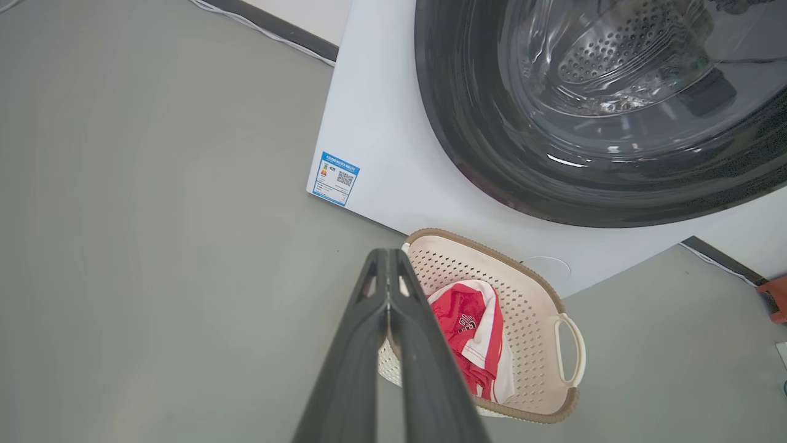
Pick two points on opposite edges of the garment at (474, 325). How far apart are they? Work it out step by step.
True span ≈ 21.9 cm
Endpoints: (455, 283), (508, 397)
Span in the image = sqrt((508 - 455)^2 + (397 - 283)^2) = 126 px
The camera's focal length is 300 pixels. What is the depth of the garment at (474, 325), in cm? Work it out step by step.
Depth = focal length * true span / span in the image = 300 * 21.9 / 126 = 52.1 cm
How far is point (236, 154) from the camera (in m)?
0.591
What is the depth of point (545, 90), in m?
0.392
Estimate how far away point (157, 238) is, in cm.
45.5
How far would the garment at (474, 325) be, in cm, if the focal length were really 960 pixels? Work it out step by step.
Depth = focal length * true span / span in the image = 960 * 21.9 / 126 = 166.9 cm
